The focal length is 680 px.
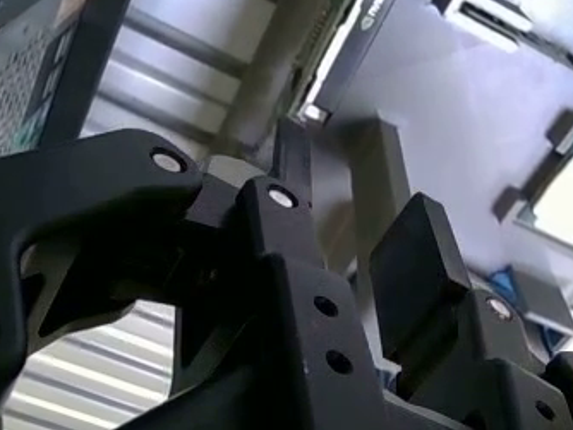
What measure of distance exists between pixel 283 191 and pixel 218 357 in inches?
1.28

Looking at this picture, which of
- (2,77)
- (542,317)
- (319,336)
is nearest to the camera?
(319,336)

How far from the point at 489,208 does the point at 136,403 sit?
251 millimetres

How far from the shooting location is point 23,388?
0.427 meters

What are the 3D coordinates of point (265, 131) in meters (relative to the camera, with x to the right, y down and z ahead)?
(-0.010, -0.039, 0.319)

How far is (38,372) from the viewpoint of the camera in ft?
1.377

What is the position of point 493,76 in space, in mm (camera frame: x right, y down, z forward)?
(93, -63, 301)

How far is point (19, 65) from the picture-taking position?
0.226 metres

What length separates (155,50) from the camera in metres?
0.309

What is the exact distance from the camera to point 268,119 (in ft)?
1.037

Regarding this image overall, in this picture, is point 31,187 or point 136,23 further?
point 136,23

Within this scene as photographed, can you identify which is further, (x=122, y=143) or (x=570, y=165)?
(x=570, y=165)

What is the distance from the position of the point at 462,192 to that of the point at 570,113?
0.205 feet

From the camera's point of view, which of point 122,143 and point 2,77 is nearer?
point 122,143

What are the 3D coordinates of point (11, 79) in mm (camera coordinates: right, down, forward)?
(-88, -43, 221)

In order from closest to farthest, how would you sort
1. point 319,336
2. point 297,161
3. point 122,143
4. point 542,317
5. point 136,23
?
point 319,336, point 122,143, point 297,161, point 136,23, point 542,317

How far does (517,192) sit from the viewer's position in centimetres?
33.1

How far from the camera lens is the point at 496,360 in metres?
0.098

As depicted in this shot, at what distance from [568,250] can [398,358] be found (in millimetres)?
259

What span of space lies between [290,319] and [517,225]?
0.922 ft

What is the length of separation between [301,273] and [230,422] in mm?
24

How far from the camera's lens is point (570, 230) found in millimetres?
326

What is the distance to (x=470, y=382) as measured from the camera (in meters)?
0.100
